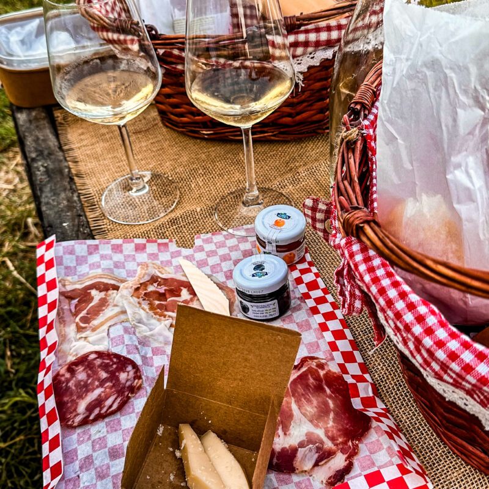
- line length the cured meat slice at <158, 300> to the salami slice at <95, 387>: 10.2 cm
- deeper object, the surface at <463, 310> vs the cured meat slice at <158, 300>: the cured meat slice at <158, 300>
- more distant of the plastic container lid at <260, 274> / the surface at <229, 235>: the surface at <229, 235>
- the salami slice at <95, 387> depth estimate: 62.8 cm
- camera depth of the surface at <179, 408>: 58.1 cm
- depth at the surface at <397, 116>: 55.4 cm
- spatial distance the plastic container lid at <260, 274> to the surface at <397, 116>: 16.9 cm
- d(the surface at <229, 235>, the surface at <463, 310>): 29.1 cm
